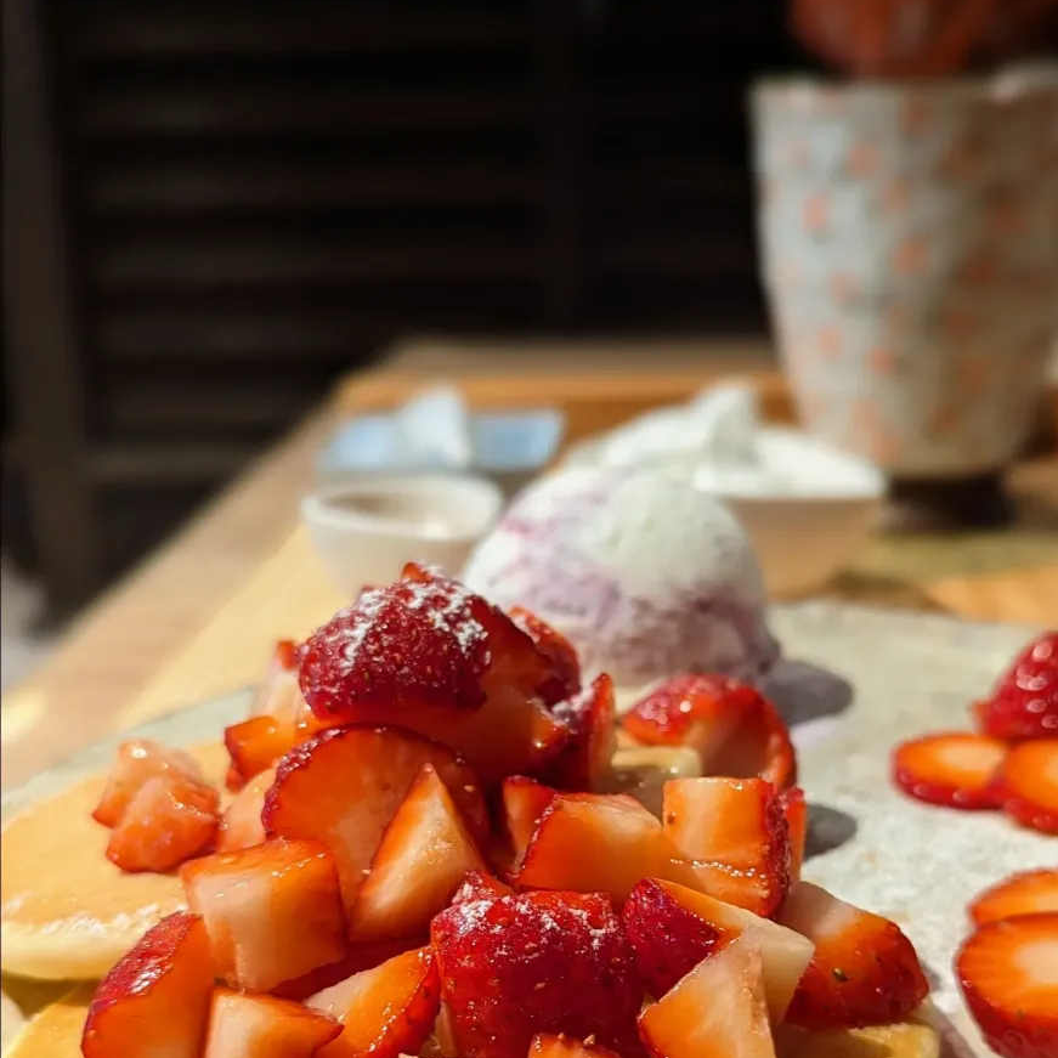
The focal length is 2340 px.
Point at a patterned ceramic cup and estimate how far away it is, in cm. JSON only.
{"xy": [922, 255], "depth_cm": 53.6}
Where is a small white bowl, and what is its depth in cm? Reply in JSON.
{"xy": [397, 524], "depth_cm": 47.9}
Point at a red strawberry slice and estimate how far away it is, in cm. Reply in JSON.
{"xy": [726, 1056], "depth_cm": 29.6}
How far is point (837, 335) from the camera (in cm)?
55.6
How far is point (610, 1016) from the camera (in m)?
0.302
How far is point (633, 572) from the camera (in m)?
0.418
